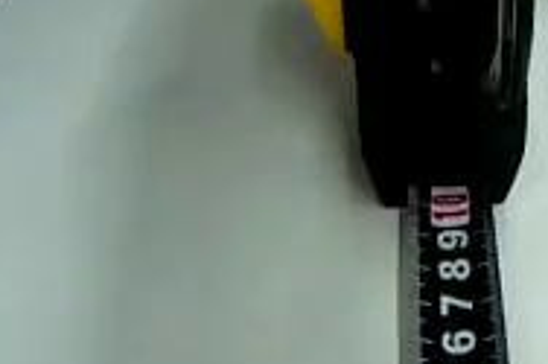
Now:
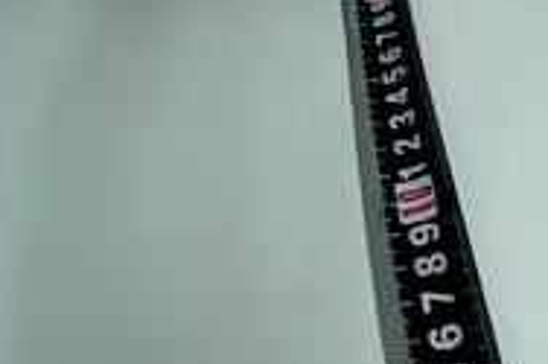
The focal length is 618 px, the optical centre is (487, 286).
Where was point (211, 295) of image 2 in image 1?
out of view
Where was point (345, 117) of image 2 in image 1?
out of view
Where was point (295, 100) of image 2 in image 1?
out of view
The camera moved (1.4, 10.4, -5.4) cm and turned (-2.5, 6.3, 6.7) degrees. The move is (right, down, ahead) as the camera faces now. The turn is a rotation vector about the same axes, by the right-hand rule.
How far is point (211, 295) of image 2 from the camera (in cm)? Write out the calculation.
Match in image 1: out of view, so can't triangulate
Estimated depth: about 15.3 cm
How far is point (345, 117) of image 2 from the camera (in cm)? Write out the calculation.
Match in image 1: out of view, so can't triangulate
Estimated depth: about 18.3 cm
